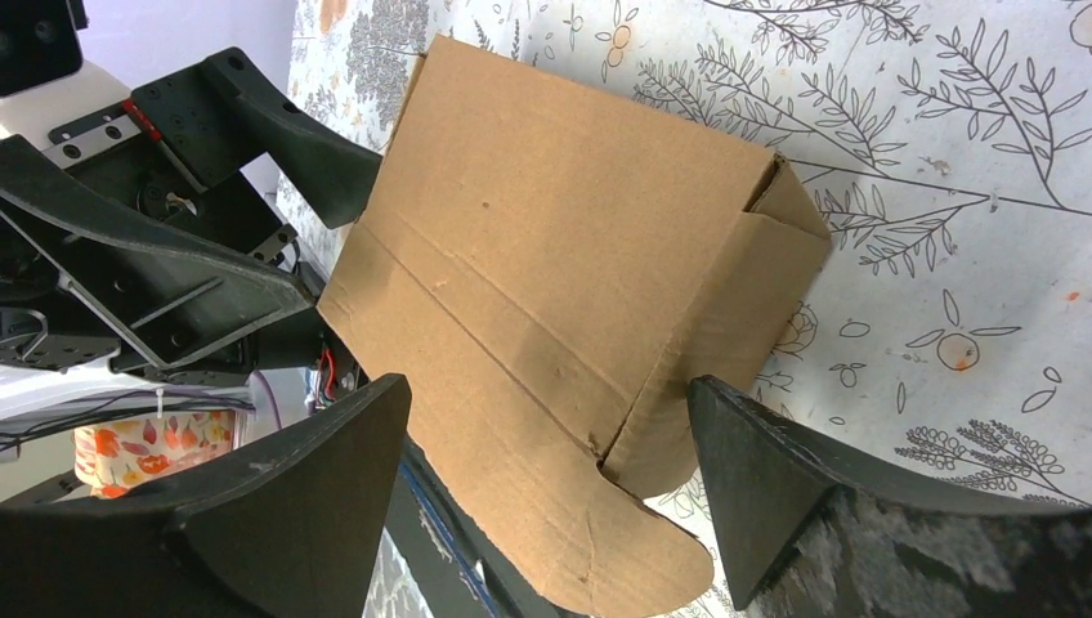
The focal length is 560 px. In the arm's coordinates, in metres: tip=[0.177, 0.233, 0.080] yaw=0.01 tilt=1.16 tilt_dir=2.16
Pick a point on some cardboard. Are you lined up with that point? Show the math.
Cardboard: pixel (589, 243)
Going straight down, the gripper lands at: (594, 379)
Offset right in the image: about -0.006 m
Offset up in the image: about 0.040 m
Image right, in the arm's axes = (cos(yaw), sin(yaw)) = (cos(0.01), sin(0.01)) = (1.000, 0.010)
Image up, in the arm's axes = (-sin(yaw), cos(yaw)) = (-0.010, 1.000)
Move = offset right * image right + offset up * image up = -0.006 * (1.000, 0.010) + 0.040 * (-0.010, 1.000) = (-0.006, 0.040) m
New position = tip + move = (0.177, 0.233) + (-0.006, 0.040) = (0.171, 0.273) m
Length of the move = sqrt((-0.006)^2 + 0.040^2) = 0.040 m
Lined up (within 0.02 m)? 0.040 >= 0.02, so no
